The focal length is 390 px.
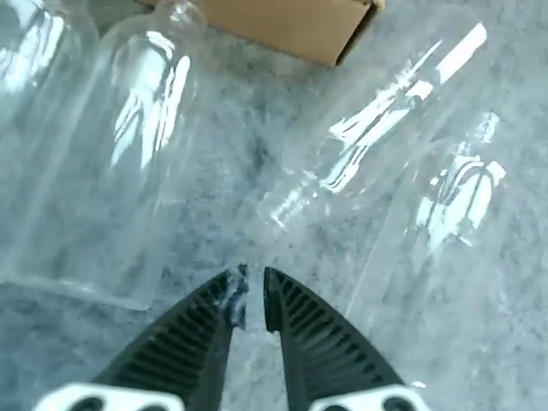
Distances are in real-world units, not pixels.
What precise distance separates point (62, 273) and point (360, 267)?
0.110 metres

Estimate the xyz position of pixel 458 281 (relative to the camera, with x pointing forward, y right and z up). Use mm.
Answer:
(167, 75, -32)

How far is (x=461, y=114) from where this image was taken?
0.616ft

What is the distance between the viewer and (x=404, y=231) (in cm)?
16.6

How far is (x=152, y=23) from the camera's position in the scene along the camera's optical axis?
0.161 m

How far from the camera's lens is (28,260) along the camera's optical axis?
0.131 m

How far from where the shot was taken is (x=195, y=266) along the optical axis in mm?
143

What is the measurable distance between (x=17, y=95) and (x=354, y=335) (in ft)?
0.473

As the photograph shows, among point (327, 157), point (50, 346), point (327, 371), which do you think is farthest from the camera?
point (327, 157)

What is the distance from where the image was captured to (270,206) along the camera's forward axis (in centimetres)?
15.5

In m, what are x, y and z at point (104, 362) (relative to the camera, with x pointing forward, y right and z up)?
(0.129, -0.060, -0.052)

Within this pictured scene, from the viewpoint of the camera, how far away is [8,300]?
12.7 cm

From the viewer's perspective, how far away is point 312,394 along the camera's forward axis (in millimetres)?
79

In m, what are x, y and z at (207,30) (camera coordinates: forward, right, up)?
(0.166, -0.033, 0.075)

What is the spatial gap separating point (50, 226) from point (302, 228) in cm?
9.1

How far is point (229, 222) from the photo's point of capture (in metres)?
0.150

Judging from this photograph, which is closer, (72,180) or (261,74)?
(72,180)

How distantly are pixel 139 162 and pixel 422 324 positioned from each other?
5.11 inches

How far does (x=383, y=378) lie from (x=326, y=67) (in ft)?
0.449

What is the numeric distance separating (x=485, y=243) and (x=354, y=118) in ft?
0.267

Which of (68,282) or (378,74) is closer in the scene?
(68,282)

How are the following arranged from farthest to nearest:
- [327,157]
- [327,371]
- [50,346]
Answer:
[327,157], [50,346], [327,371]

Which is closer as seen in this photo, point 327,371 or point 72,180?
point 327,371
